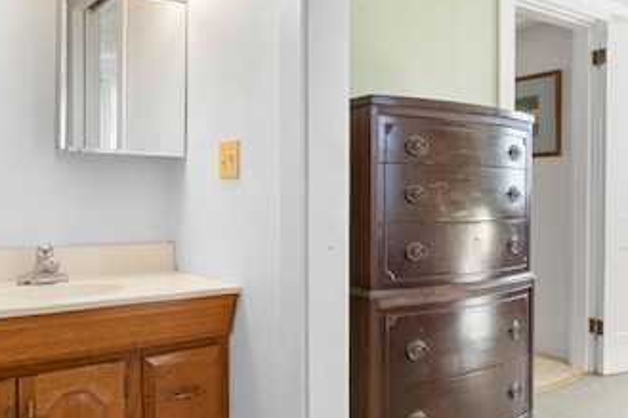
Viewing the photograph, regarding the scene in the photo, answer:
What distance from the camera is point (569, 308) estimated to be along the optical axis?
396 centimetres

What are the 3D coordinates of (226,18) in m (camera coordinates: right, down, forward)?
(-0.30, -0.65, 1.91)

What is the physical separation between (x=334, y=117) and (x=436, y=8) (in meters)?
1.51

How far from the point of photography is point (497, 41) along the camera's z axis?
307cm

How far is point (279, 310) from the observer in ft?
5.50

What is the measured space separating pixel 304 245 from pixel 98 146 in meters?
0.91

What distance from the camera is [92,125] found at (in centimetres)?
198

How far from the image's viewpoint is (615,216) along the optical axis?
12.5 feet

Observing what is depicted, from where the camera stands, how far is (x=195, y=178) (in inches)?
81.4

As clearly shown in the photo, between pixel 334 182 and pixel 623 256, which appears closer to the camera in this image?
pixel 334 182

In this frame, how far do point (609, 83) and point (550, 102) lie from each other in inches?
16.1

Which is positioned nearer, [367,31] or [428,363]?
[428,363]

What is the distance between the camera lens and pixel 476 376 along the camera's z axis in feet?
7.02

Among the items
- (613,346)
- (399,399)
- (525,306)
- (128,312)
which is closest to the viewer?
(128,312)

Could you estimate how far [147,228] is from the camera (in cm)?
220

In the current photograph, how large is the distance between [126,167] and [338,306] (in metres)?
1.04

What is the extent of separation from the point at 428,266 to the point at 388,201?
28 cm

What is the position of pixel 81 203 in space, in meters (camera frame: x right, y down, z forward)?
(-0.88, -0.02, 2.05)

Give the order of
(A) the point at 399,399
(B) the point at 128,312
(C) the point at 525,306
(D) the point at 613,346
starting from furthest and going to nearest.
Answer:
(D) the point at 613,346, (C) the point at 525,306, (A) the point at 399,399, (B) the point at 128,312

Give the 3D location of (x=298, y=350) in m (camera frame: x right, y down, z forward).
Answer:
(-0.05, 0.39, 1.59)

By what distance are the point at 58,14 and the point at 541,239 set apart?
3.41 meters

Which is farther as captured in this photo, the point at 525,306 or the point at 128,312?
the point at 525,306

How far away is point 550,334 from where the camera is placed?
4094mm
